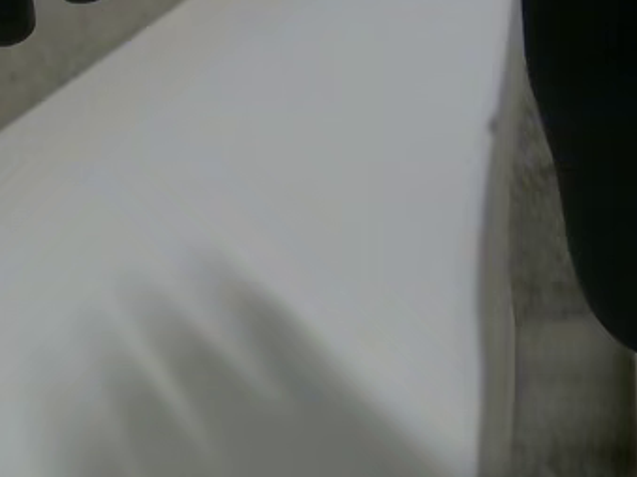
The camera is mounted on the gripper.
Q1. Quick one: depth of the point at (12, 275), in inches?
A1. 15.0 inches.

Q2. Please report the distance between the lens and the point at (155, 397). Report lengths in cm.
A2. 25.2 centimeters.

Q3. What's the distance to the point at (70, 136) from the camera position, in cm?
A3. 51.5 centimeters.

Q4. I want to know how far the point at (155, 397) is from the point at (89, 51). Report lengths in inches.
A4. 18.4 inches.

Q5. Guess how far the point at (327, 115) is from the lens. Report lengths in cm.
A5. 35.6 centimeters.

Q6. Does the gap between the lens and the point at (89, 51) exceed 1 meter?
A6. No.

